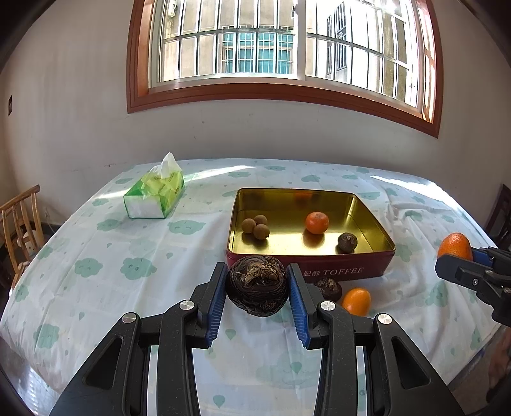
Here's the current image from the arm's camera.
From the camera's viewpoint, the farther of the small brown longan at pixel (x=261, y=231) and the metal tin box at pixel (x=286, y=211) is the metal tin box.
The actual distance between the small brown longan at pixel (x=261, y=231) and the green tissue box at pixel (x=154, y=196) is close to 213 millimeters.
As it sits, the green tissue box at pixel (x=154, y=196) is 81 millimeters tall.
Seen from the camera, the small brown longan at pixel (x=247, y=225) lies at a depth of 318 millimeters.
